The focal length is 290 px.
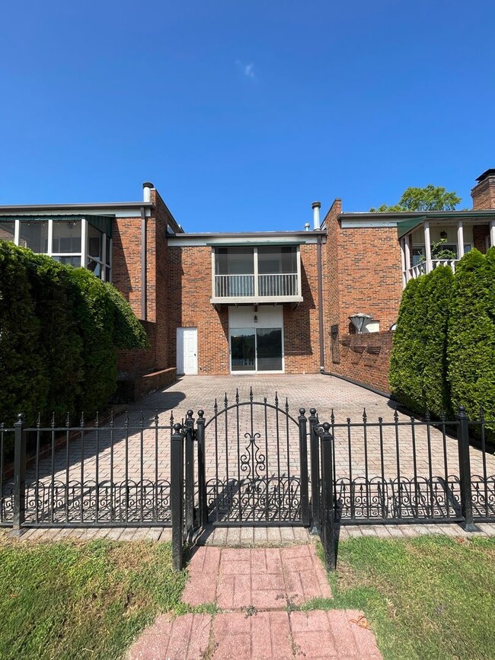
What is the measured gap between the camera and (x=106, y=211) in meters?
12.5

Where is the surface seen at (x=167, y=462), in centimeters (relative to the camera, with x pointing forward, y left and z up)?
(411, 113, -188)

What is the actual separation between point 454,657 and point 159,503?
2461 mm

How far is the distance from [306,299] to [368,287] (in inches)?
109

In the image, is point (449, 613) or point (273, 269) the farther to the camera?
point (273, 269)

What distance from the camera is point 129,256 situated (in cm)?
1228

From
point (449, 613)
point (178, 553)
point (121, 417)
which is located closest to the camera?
point (449, 613)

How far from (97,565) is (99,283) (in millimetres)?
4952

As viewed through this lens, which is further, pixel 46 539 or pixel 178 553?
pixel 46 539

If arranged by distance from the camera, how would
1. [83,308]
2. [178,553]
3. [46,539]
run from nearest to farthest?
[178,553] → [46,539] → [83,308]

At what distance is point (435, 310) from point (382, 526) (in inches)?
153

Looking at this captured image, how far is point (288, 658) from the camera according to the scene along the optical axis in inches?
60.6

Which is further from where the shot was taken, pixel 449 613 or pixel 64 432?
pixel 64 432

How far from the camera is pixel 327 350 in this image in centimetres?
1367

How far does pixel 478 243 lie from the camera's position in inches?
519

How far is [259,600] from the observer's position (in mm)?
1897

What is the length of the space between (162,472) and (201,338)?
10.4m

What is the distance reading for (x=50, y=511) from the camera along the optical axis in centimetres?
281

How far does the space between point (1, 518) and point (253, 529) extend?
2.41 m

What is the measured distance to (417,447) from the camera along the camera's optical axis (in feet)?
15.1

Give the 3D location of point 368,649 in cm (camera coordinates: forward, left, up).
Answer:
(158, -66, -174)

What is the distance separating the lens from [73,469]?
3838 millimetres

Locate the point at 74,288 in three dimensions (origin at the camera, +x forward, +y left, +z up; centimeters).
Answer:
(525, 314, 75)
